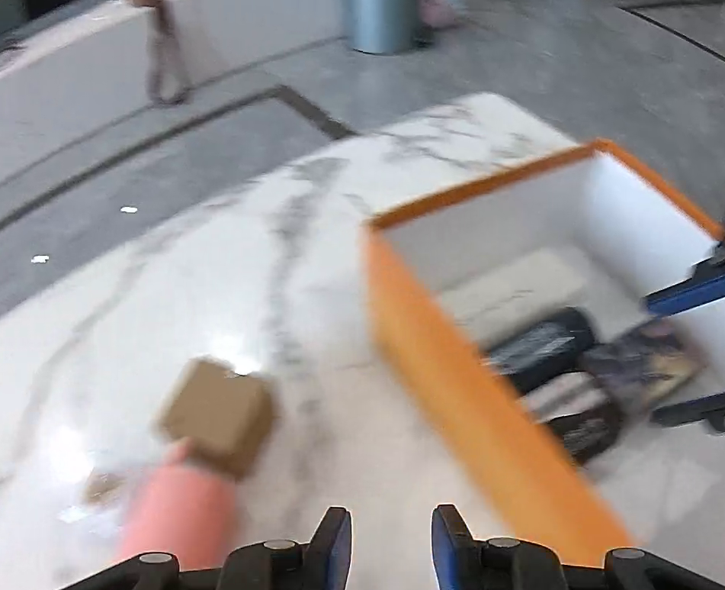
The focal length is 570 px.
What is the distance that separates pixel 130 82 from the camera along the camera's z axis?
1407mm

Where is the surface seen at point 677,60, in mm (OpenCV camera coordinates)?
(1034, -846, 1595)

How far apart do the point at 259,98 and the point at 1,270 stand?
0.79 meters

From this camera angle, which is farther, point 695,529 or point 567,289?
point 567,289

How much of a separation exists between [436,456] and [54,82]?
57.26 inches

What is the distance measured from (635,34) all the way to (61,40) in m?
1.84

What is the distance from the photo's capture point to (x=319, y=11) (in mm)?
1548

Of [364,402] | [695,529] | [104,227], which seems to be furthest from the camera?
[104,227]

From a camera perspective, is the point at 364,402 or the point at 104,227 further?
the point at 104,227

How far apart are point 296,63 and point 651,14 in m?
1.46

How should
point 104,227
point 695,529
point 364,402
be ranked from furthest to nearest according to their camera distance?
point 104,227 > point 364,402 > point 695,529

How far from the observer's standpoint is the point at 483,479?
0.32m

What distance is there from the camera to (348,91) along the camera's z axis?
143.9 centimetres

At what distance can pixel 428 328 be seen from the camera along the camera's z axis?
30.5cm

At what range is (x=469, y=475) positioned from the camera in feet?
1.14

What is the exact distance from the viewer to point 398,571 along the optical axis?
0.31m

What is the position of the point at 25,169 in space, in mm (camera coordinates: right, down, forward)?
(-955, -395, 1386)

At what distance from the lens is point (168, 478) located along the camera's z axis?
0.30 m

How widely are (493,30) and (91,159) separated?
1.28 metres

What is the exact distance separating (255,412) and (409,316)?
4.35 inches

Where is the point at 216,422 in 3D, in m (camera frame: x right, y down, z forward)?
(-0.090, 0.076, 0.334)

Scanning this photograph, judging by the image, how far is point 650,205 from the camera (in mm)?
350

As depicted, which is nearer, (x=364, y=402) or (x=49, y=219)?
(x=364, y=402)
